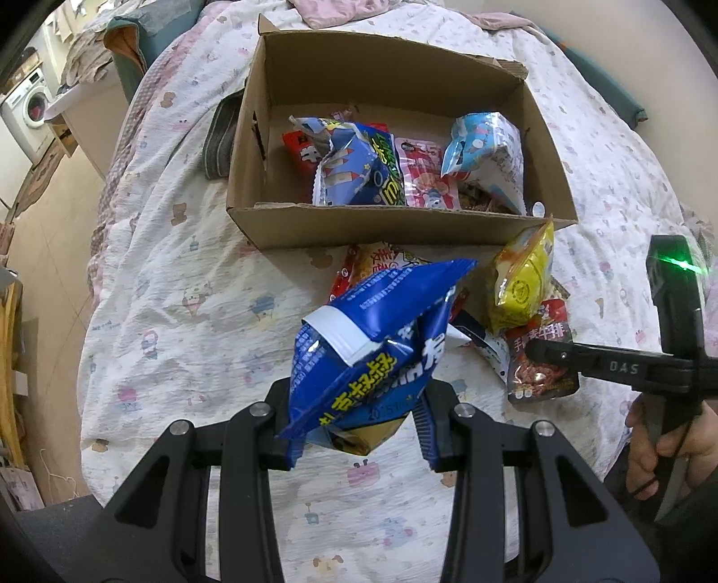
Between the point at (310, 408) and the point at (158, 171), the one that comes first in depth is the point at (310, 408).
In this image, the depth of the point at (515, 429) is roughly 2.7 inches.
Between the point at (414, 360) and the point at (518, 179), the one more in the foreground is the point at (414, 360).
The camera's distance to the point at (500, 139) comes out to 7.7 inches.
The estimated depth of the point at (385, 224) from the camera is 7.3 inches.
